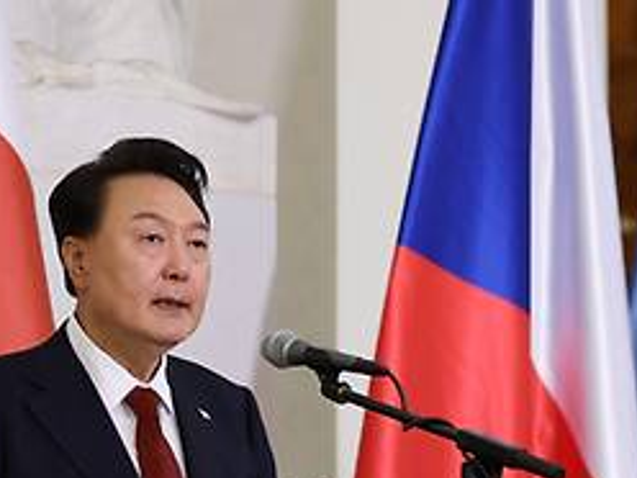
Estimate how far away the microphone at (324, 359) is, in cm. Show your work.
Opposite edges: (263, 358), (389, 370)
Physical span across the view ~ 13.3 cm
Apparent span = sqrt((389 - 263)**2 + (370 - 358)**2) = 127 px
Focal length ~ 5050 px
Depth = focal length * physical span / apparent span = 5050 * 13.3 / 127 = 528.9 cm
